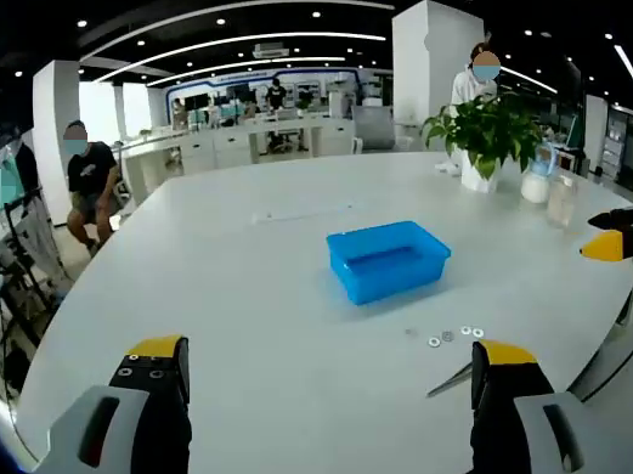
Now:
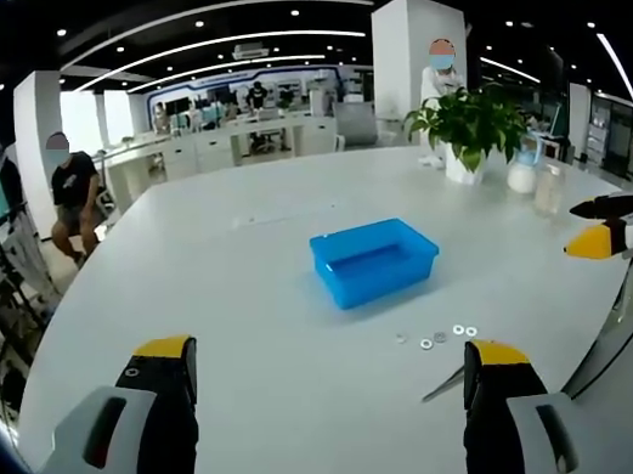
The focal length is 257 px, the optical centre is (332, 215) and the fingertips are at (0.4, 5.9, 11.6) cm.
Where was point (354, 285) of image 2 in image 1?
[368, 282]
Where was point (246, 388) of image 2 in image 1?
[252, 378]
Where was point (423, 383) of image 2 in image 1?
[428, 379]
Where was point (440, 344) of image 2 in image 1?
[447, 343]
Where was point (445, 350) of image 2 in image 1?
[452, 348]
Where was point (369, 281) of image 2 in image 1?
[383, 279]
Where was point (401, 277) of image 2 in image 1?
[413, 277]
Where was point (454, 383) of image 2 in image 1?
[460, 380]
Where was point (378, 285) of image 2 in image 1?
[391, 283]
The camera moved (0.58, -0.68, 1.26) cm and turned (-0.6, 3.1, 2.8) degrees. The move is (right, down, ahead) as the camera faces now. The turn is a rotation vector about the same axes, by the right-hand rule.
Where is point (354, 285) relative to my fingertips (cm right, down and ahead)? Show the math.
In image 1: (368, 282)
Lens distortion: small
Corrected for the turn = (368, 282) rotated by (0.6, -3.1, -2.8) degrees = (357, 277)
Parallax in y = 277 - 285 = -8 px, too small to triangulate
Depth by eye: about 31.7 cm
Right of the camera: about 2.8 cm
Down from the camera: about 8.8 cm
Offset = (right, down, depth) - fingertips = (2.8, 8.8, 31.7) - (0.4, 5.9, 11.6) = (2.4, 2.9, 20.1) cm
Between the fingers? no
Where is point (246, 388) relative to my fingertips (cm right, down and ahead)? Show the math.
In image 1: (252, 378)
Lens distortion: too large to triangulate
Depth by eye: about 22.6 cm
Right of the camera: about -9.6 cm
Down from the camera: about 19.1 cm
Offset = (right, down, depth) - fingertips = (-9.6, 19.1, 22.6) - (0.4, 5.9, 11.6) = (-10.0, 13.2, 11.0) cm
Between the fingers? no
